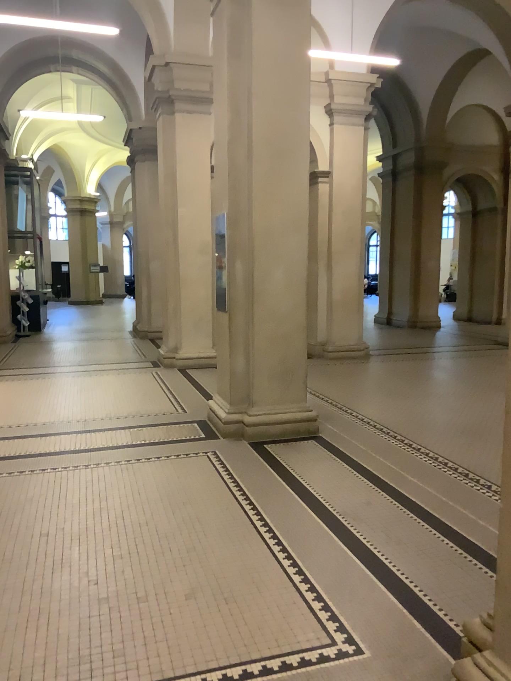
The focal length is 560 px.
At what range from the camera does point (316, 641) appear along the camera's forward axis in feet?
7.66

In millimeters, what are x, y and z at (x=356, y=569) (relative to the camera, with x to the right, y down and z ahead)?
(523, 1210, 2893)

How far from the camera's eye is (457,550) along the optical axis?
10.1 feet

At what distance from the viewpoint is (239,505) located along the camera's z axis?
3668 mm

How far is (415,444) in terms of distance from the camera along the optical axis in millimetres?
4855

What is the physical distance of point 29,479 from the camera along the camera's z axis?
415 centimetres

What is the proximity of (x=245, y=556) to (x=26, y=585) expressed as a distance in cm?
109

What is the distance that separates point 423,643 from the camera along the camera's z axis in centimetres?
232

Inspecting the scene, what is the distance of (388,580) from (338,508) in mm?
844

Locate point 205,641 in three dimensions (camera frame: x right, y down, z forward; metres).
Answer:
(-0.20, 1.27, 2.33)

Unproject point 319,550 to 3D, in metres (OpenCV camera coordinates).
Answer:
(0.35, 1.19, 3.08)

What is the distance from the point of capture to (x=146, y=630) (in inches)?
94.6

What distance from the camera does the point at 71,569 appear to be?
2887mm

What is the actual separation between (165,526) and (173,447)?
1519 mm

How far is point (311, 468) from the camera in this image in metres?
4.36
